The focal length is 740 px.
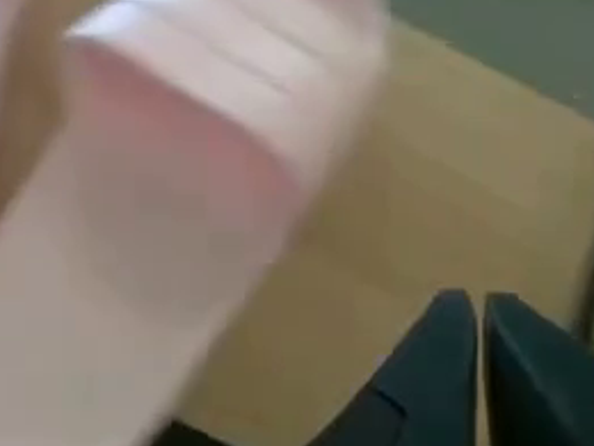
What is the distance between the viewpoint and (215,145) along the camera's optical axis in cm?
26.0

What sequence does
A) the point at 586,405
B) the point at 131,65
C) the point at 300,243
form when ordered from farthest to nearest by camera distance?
1. the point at 300,243
2. the point at 131,65
3. the point at 586,405

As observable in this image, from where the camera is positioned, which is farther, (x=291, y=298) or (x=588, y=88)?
(x=588, y=88)

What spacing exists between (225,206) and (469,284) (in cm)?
11.1

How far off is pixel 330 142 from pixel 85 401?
0.388ft

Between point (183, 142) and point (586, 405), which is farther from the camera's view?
point (183, 142)

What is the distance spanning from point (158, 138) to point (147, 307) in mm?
57

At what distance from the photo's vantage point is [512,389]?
84 mm

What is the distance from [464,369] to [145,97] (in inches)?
7.93

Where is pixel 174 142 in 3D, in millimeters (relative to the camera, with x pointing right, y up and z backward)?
(-40, 27, -263)

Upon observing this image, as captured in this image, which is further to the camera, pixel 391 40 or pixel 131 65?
pixel 391 40

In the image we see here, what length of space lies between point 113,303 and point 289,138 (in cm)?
7.8

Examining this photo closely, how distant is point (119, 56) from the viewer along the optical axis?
0.829 feet

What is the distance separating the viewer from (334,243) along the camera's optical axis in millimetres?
310

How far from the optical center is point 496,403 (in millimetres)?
91

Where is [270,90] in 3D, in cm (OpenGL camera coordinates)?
(-0.8, 4.7, -26.6)

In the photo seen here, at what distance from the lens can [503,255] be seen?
1.029 ft

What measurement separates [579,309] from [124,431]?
188mm

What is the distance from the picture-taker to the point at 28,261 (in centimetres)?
25.1

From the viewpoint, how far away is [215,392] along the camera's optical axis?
28.8cm

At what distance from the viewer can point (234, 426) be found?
0.929 ft

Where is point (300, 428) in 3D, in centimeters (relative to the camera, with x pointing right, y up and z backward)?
(0.2, -7.7, -28.5)

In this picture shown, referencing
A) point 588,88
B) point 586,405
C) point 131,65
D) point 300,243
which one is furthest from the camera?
point 588,88
